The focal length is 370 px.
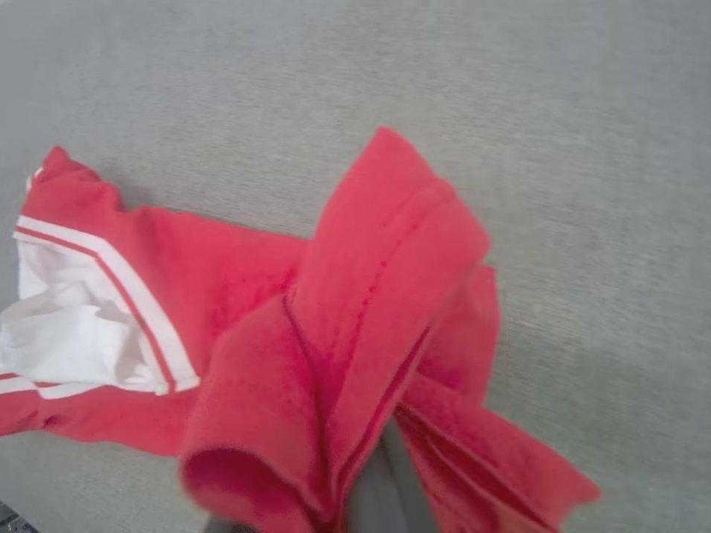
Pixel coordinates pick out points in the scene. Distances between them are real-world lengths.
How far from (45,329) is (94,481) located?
4.15 inches

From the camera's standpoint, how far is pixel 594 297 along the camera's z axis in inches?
7.09

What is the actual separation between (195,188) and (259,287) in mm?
104

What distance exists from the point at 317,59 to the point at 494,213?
0.170 metres

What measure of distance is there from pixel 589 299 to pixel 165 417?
8.66 inches

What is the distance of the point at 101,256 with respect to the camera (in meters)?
0.182

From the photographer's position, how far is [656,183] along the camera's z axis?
0.194 meters

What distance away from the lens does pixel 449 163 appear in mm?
213

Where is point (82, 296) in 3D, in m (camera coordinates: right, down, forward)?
(-0.150, 0.017, 0.184)

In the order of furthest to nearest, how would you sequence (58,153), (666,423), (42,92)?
(42,92), (58,153), (666,423)

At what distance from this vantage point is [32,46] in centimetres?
36.5

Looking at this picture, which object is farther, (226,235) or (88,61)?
(88,61)

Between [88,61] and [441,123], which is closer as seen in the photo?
[441,123]

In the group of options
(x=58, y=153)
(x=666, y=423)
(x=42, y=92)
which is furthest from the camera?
(x=42, y=92)

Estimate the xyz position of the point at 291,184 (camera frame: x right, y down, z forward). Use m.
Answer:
(-0.040, -0.051, 0.224)

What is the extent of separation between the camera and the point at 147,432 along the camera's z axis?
0.187 metres

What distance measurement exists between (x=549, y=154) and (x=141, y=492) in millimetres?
302

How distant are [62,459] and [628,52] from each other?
437mm

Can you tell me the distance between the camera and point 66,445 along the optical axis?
0.218 meters

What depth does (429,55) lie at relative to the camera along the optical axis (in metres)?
0.245

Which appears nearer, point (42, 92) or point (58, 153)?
point (58, 153)

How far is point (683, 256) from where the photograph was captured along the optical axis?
0.593 feet

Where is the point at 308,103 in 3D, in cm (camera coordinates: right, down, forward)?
(-3.2, -11.1, 24.6)
